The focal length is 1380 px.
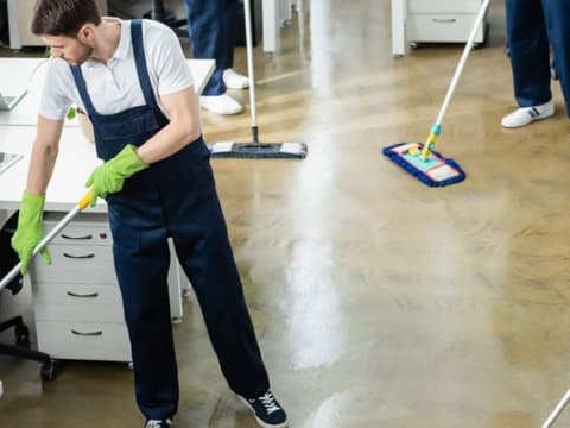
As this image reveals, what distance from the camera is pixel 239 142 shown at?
6.29 m

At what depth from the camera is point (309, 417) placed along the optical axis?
4.32 metres

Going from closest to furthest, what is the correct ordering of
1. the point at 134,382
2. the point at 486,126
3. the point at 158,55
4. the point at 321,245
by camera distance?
the point at 158,55 < the point at 134,382 < the point at 321,245 < the point at 486,126

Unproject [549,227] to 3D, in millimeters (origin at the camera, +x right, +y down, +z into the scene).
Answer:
(1030, 53, 5395)

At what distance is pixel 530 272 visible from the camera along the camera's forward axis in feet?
16.7

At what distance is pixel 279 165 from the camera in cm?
608

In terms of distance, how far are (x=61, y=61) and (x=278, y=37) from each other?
387 centimetres

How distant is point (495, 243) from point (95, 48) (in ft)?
7.27

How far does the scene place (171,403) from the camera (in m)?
4.23

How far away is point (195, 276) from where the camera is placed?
4027 mm

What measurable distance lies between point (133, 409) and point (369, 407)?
2.48 feet

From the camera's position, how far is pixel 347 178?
233 inches

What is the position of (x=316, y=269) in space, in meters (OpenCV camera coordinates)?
(0.12, 0.21, 5.19)

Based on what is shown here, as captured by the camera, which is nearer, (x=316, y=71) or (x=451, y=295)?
(x=451, y=295)

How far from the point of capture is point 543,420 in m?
4.23

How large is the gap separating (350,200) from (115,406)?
1669mm

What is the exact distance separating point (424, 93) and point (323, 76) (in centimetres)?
59

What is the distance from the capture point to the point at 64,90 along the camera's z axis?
375 cm

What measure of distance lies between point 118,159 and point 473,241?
2.01 metres

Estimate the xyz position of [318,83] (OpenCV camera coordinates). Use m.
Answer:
(0.17, -0.66, 6.97)

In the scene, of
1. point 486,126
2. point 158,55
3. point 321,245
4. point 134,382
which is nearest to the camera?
point 158,55

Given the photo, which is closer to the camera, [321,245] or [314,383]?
[314,383]

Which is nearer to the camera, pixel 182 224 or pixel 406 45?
pixel 182 224
